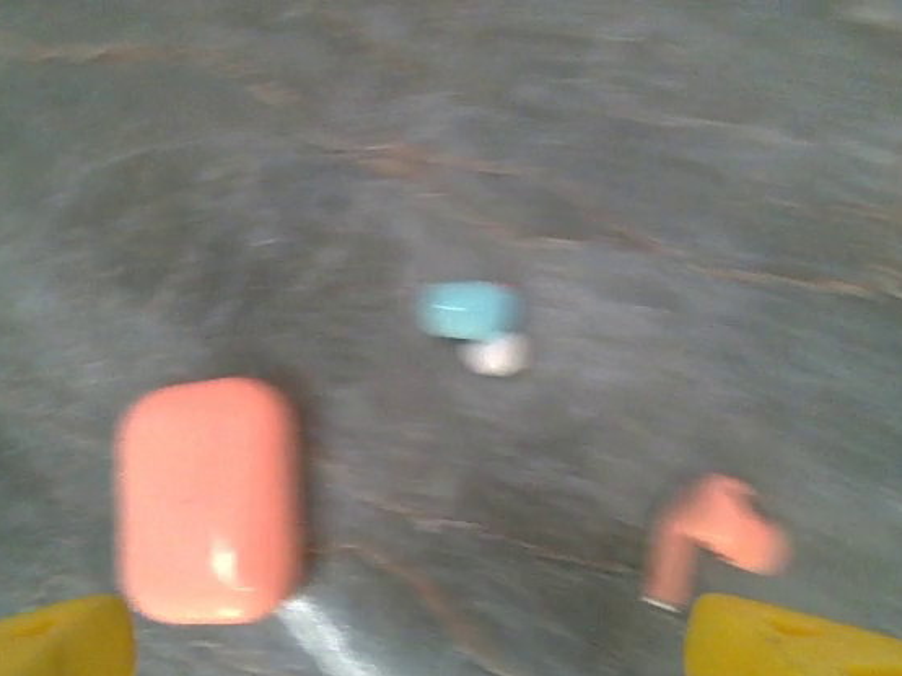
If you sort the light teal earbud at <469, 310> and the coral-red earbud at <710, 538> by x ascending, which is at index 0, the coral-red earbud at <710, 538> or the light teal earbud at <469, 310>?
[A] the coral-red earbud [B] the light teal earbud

[B]

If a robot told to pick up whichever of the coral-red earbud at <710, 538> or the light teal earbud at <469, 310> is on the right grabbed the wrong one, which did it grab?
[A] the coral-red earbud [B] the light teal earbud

[B]

